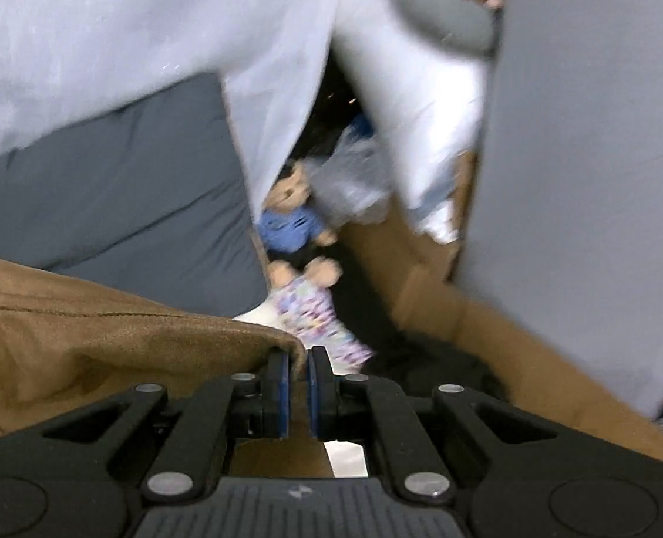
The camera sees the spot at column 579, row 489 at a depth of fifty-two millimetres.
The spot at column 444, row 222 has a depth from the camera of seven hundred fifty-one millimetres.
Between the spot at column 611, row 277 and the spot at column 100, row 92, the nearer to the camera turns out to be the spot at column 611, row 277.
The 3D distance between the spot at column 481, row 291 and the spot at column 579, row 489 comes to seven hundred thirty millimetres.
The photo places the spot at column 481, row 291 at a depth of seven hundred forty-five millimetres.
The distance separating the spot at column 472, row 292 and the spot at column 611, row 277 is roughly two hundred seventy-nine millimetres.
